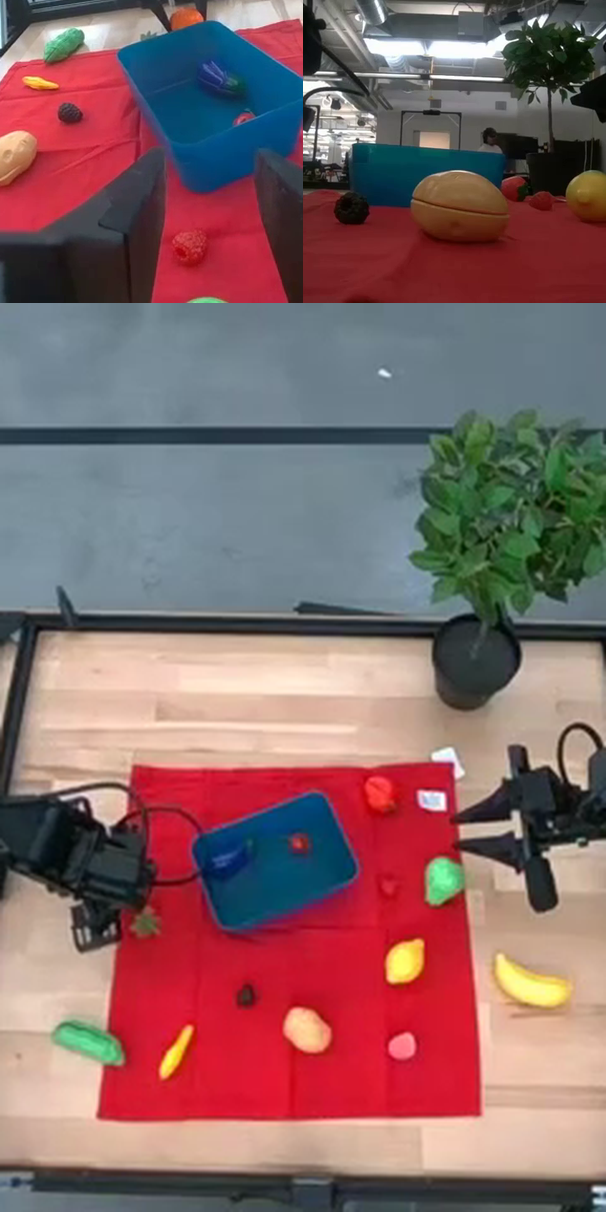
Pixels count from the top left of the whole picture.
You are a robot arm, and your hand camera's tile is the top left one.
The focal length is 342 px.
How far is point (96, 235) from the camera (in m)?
0.057
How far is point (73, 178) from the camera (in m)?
0.328
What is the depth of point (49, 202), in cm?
30.9
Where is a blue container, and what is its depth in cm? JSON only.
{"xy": [212, 105], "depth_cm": 39.1}
